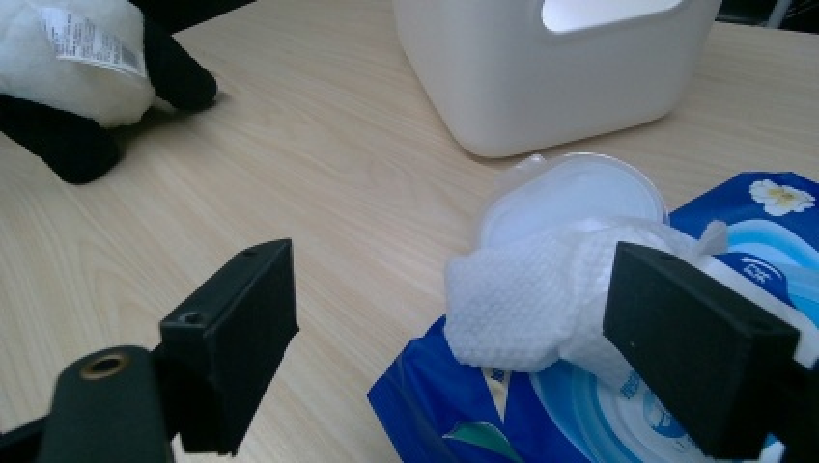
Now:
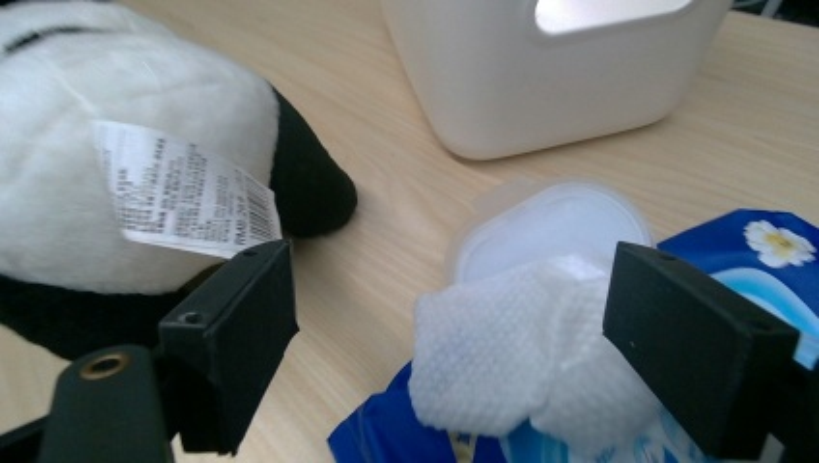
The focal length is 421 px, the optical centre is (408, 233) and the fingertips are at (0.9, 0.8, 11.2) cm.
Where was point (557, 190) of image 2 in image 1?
[570, 165]
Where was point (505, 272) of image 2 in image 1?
[527, 238]
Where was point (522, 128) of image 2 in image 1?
[534, 124]
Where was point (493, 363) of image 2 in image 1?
[522, 306]
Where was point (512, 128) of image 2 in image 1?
[525, 125]
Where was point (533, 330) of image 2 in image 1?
[557, 277]
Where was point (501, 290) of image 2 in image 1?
[524, 251]
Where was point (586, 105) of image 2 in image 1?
[593, 101]
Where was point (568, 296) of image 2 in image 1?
[588, 242]
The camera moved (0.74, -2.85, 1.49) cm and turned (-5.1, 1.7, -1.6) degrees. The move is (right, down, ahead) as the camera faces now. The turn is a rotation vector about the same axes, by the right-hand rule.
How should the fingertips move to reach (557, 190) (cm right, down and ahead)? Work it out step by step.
In image 1: (570, 165)
Lens distortion: small
With the camera's turn undone = (570, 165) rotated by (5.1, -1.7, 1.6) degrees = (561, 131)
Parallax in y = 131 − 190 = -59 px
Pixels from centre = 131 − 233 = -102 px
Depth = (focal length × move down − pixels from centre × move ahead) / parallax = (421 × (-2.85) − (-102) × 1.49) / (-59) = (-1199.85 − (-151.98)) / (-59) = -1047.87 / (-59) = 17.8 cm
Right of the camera = (x − centre x) × depth / focal length = (557 − 408) × 17.8 / 421 = 6.3 cm
Down from the camera = (y − centre y) × depth / focal length = (190 − 233) × 17.8 / 421 = -1.8 cm
From the fingertips = (right, down, depth) − fingertips = (6.3, -1.8, 17.8) − (0.9, 0.8, 11.2) = (5.4, -2.6, 6.6) cm
If I closed now, would that point be between the fingertips? no
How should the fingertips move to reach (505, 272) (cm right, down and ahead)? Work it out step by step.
In image 1: (527, 238)
Lens distortion: small
With the camera's turn undone = (527, 238) rotated by (5.1, -1.7, 1.6) degrees = (514, 204)
Parallax in y = 204 − 272 = -68 px
Pixels from centre = 204 − 233 = -29 px
Depth = (focal length × move down − pixels from centre × move ahead) / parallax = (421 × (-2.85) − (-29) × 1.49) / (-68) = (-1199.85 − (-43.21)) / (-68) = -1156.64 / (-68) = 17.0 cm
Right of the camera = (x − centre x) × depth / focal length = (505 − 408) × 17.0 / 421 = 3.9 cm
Down from the camera = (y − centre y) × depth / focal length = (272 − 233) × 17.0 / 421 = 1.6 cm
From the fingertips = (right, down, depth) − fingertips = (3.9, 1.6, 17.0) − (0.9, 0.8, 11.2) = (3.0, 0.8, 5.8) cm
If I closed now, would that point be between the fingertips? no
